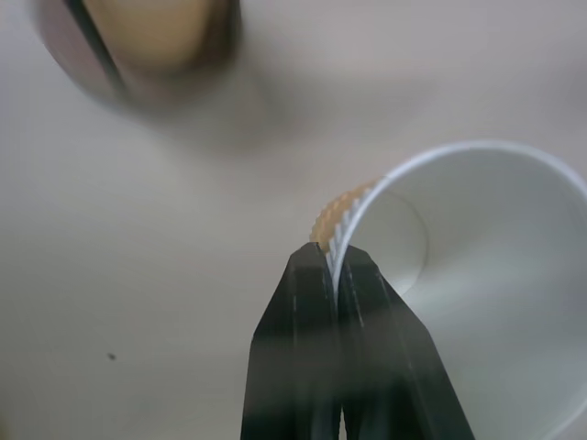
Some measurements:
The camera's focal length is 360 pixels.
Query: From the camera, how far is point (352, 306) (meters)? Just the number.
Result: 0.068
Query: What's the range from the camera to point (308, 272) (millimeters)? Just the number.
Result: 73
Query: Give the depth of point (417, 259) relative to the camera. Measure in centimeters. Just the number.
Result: 15.2
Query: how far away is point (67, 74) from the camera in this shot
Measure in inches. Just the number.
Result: 7.5
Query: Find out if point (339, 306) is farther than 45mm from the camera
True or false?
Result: True.
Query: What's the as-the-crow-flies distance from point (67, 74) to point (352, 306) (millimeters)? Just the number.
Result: 201
